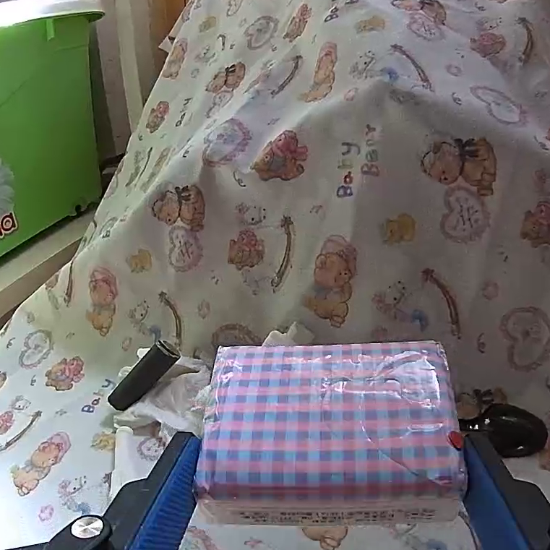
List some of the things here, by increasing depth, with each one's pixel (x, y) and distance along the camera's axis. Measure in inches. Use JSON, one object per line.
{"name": "black spoon", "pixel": [513, 431], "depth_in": 8.2}
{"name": "black cylindrical tube", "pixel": [144, 376], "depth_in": 9.1}

